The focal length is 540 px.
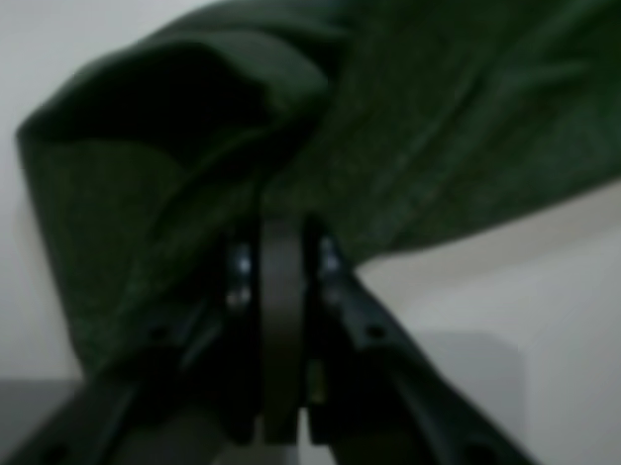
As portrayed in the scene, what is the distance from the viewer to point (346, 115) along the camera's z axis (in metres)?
0.13

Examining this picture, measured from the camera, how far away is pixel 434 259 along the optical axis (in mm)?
146

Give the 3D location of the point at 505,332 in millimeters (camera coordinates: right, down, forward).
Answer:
(52, 28, 147)

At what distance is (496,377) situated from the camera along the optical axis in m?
0.15

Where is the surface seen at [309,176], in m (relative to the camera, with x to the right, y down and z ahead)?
(-0.001, -0.013, 0.130)

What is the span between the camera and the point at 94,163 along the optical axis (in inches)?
5.00

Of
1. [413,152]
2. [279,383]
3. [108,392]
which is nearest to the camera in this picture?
[108,392]

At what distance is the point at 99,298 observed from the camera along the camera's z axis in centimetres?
12.5

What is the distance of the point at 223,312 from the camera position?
9.1cm

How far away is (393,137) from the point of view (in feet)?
0.44

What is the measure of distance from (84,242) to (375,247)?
7.0cm

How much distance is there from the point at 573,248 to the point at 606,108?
0.04 m

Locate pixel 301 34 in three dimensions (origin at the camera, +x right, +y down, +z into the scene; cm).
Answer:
(-0.2, -4.7, 13.3)

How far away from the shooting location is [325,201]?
0.13 meters

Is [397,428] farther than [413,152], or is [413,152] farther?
[413,152]

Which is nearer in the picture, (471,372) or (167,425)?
(167,425)

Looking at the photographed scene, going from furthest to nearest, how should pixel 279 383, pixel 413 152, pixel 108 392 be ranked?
pixel 413 152 > pixel 279 383 > pixel 108 392

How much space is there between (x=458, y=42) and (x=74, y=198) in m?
0.10

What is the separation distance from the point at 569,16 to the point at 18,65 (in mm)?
141

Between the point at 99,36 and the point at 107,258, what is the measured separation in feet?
0.19

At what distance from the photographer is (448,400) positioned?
0.07 meters

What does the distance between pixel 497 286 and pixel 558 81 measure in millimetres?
54
